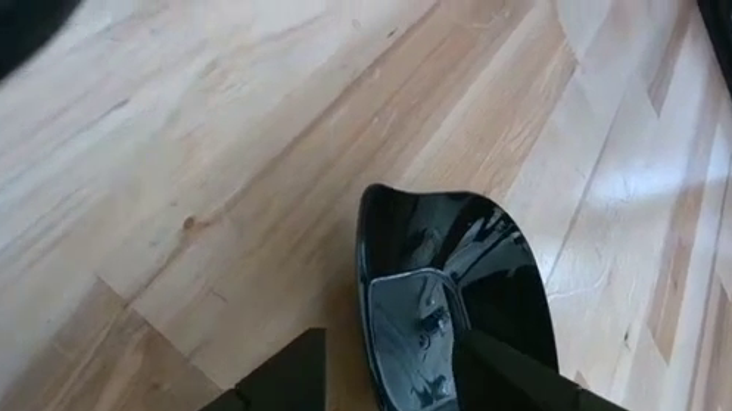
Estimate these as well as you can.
The gap from the gripper tips to the glossy black leaf-shaped plate near (x=445, y=262) is around 4.5 centimeters.
